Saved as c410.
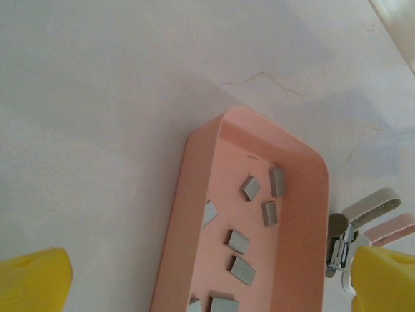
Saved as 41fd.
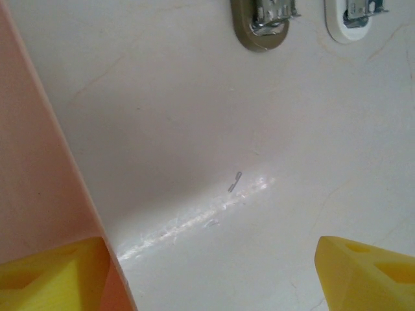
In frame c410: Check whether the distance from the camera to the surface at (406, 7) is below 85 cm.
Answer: Yep
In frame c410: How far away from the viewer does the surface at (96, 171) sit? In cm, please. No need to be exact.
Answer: Around 16 cm.
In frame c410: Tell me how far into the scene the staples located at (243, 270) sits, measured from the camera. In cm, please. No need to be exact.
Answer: 22 cm, roughly.
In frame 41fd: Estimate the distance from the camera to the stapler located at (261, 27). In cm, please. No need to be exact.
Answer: 12 cm from the camera.
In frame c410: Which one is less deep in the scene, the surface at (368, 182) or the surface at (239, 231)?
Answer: The surface at (239, 231).
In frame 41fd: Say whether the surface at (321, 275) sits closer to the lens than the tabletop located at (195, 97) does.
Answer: Yep
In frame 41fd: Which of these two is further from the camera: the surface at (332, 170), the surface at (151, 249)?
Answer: The surface at (332, 170) is the more distant one.
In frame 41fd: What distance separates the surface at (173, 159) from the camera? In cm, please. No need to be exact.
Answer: About 12 cm.
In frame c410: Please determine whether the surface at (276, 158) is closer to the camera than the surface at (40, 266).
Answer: Nope
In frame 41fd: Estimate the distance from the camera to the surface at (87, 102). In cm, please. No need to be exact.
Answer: Somewhere near 10 cm.
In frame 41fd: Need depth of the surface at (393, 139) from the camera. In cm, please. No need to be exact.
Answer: About 18 cm.
